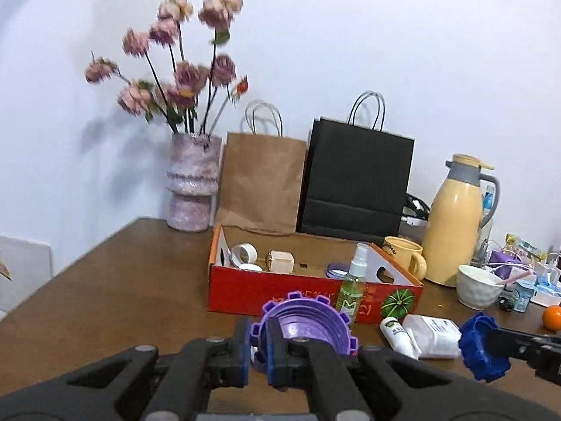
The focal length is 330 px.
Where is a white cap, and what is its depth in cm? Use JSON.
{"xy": [359, 265], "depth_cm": 41.0}
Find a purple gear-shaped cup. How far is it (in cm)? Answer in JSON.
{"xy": [303, 316], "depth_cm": 15.4}
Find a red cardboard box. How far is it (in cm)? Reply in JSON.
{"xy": [235, 291], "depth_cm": 43.9}
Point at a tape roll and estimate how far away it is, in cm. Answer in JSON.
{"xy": [242, 253], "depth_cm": 62.8}
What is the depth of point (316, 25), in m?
0.74
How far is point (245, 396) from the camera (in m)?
0.30
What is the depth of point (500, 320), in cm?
53.3
